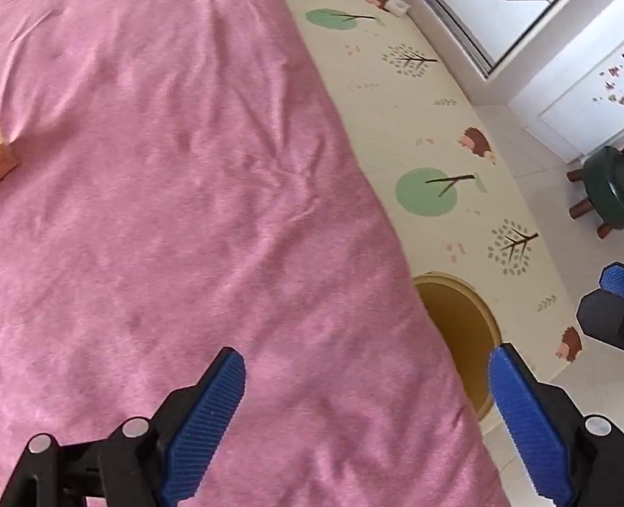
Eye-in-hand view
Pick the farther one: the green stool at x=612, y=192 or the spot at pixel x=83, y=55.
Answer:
the green stool at x=612, y=192
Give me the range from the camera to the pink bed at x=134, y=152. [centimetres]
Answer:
approximately 30.2 centimetres
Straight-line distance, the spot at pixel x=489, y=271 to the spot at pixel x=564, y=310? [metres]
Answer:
approximately 0.345 metres
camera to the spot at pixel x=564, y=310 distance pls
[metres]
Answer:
approximately 1.020 metres
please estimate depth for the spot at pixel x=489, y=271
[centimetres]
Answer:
approximately 99.0 centimetres
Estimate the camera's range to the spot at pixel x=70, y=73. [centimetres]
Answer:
approximately 30.8 centimetres
